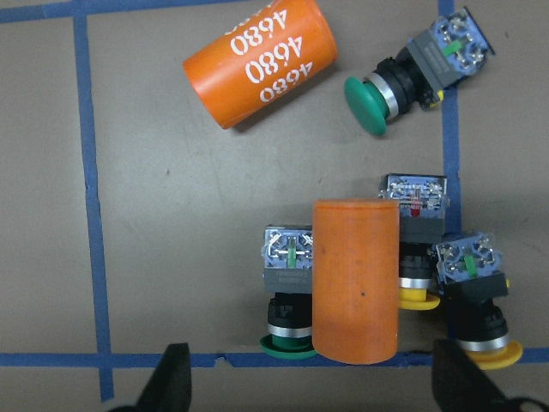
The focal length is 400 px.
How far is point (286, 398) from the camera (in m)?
0.272
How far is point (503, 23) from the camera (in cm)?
24.6
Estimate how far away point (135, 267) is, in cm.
27.5
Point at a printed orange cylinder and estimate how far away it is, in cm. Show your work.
Position in the image: (280, 46)
Endpoints: (201, 99), (323, 18)
Size in pixels = √((323 − 201)² + (99 − 18)²) = 146 px
Actual size ≈ 7.8 cm
Distance = focal length × actual size ÷ size in pixels = 400 × 7.8 ÷ 146 = 21.4 cm
